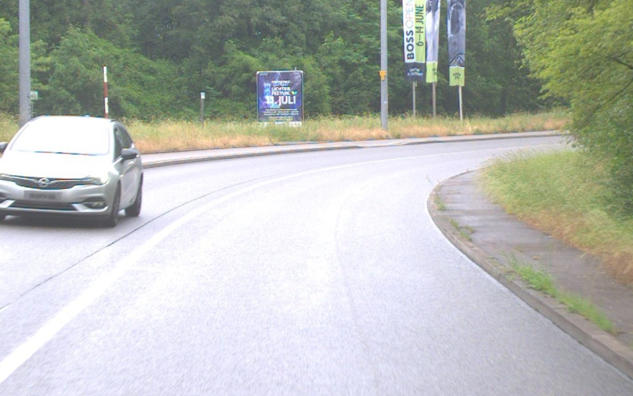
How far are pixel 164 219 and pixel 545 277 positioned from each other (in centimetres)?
1007

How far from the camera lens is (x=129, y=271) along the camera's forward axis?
1869cm

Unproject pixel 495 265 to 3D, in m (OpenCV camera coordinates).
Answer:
(2.09, 0.78, 21.97)

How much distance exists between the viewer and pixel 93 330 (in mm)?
13873

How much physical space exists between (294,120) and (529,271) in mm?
58485

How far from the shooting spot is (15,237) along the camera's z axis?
22.6m

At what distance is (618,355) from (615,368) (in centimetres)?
51

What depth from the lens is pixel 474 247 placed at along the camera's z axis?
2468cm

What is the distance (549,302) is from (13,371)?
21.1 feet

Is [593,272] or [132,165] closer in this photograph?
[593,272]

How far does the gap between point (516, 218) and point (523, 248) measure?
6935mm

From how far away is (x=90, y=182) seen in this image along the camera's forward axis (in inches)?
1011

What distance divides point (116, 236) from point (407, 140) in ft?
168

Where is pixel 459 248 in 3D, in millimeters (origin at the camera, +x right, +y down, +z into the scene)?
(1882, 660, 24673)

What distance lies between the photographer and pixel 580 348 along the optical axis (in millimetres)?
13808

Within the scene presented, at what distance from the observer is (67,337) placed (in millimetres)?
13392

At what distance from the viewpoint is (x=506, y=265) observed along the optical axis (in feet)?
68.1

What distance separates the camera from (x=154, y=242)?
2275cm

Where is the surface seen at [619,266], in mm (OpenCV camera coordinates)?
(3118, 700, 19343)
